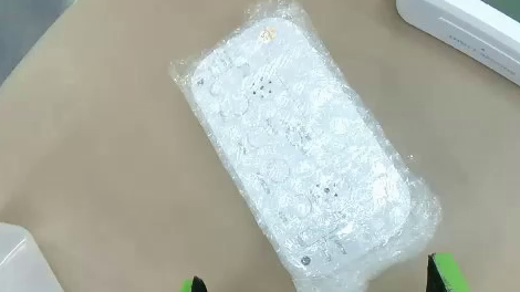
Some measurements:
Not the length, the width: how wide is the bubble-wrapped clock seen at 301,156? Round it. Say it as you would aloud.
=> eight centimetres
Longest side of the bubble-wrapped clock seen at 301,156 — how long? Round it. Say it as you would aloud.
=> fifteen centimetres
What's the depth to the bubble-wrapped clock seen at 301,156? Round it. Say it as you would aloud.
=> twenty centimetres
